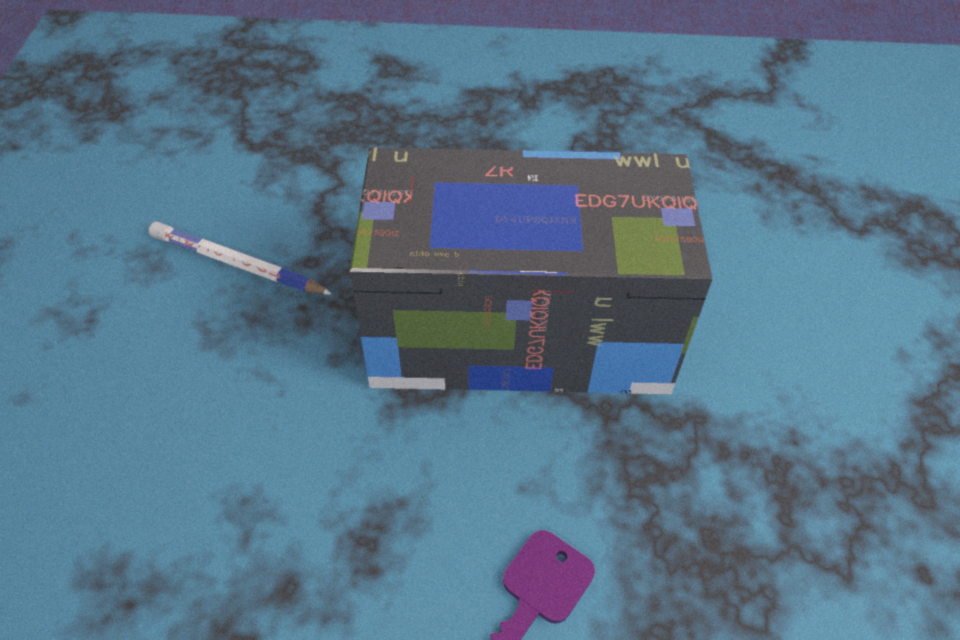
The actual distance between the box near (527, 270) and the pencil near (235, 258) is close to 15.2 centimetres.
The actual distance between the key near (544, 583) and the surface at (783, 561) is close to 8.4 centimetres.
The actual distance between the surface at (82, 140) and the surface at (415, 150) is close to 21.1 centimetres.
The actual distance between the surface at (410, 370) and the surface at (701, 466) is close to 11.5 centimetres.
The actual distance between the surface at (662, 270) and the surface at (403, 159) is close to 10.4 centimetres.
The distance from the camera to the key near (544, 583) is 27.2 centimetres.
